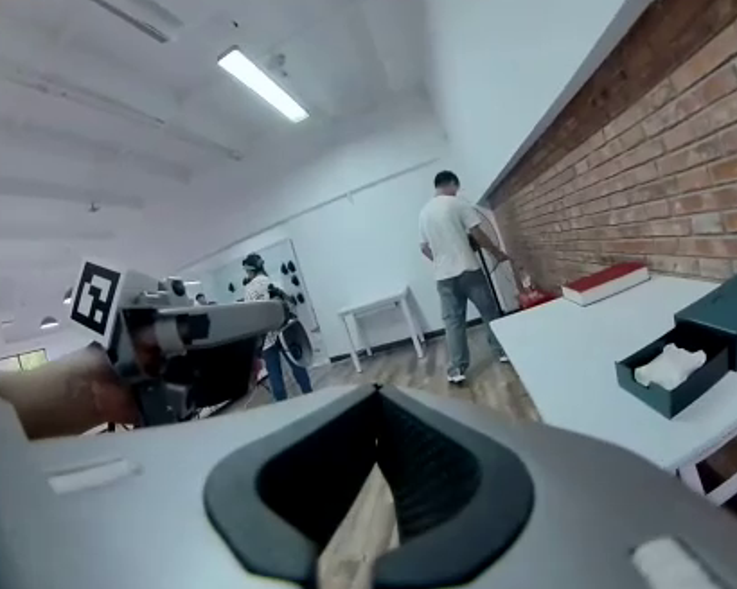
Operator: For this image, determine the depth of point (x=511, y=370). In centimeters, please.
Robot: 192.2 cm
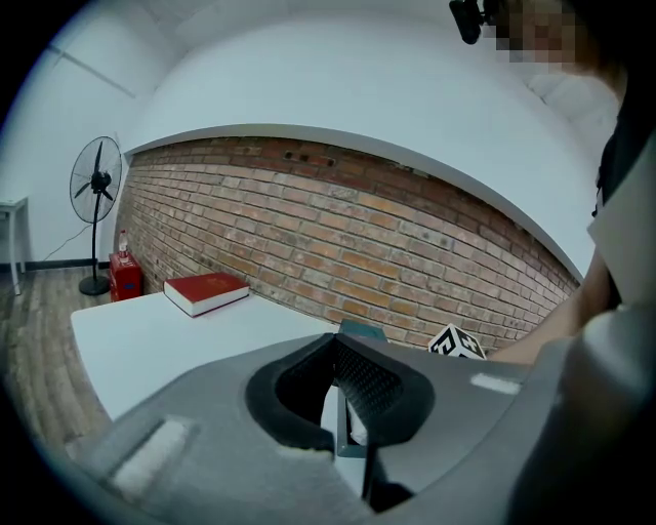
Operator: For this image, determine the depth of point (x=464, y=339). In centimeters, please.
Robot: 17.2 cm
